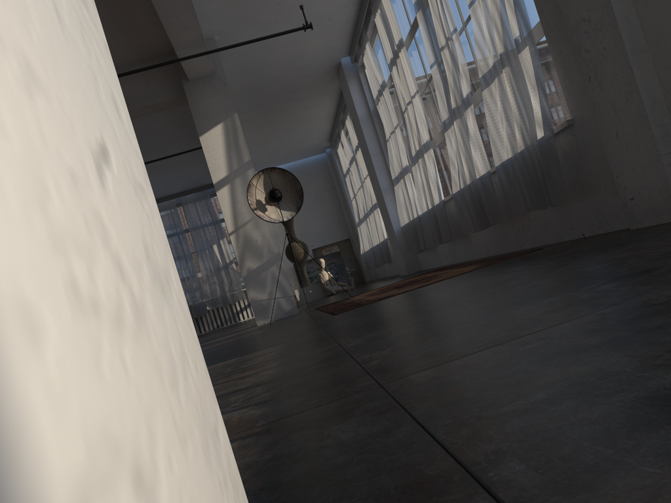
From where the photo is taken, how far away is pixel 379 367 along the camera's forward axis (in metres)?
1.49

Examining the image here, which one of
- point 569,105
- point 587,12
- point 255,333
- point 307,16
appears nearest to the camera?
point 587,12

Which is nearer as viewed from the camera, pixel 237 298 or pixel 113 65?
pixel 113 65

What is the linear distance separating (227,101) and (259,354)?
18.8 feet

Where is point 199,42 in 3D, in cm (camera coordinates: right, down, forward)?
(-192, -264, 693)

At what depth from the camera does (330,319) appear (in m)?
4.21

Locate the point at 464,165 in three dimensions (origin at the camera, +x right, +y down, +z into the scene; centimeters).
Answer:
(107, -102, 596)

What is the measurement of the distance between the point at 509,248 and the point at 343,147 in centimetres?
1033

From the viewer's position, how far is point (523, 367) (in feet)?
3.33

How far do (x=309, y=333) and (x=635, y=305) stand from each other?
2431mm

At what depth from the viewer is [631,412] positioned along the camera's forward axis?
653 mm

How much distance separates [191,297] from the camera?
1591 cm

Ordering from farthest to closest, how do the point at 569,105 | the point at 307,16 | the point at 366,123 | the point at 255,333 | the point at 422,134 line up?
the point at 366,123
the point at 307,16
the point at 422,134
the point at 255,333
the point at 569,105

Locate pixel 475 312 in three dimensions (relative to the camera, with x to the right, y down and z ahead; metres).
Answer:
(0.40, 0.16, 1.99)

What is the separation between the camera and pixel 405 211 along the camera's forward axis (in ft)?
31.0

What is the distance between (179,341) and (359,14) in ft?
30.2

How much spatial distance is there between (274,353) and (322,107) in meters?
10.5

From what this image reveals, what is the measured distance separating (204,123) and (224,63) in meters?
1.54

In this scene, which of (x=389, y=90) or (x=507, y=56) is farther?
(x=389, y=90)

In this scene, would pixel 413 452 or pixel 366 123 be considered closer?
pixel 413 452

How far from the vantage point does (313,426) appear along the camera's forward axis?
107cm

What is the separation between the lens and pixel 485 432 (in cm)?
74

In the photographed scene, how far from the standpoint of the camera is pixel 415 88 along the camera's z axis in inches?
290
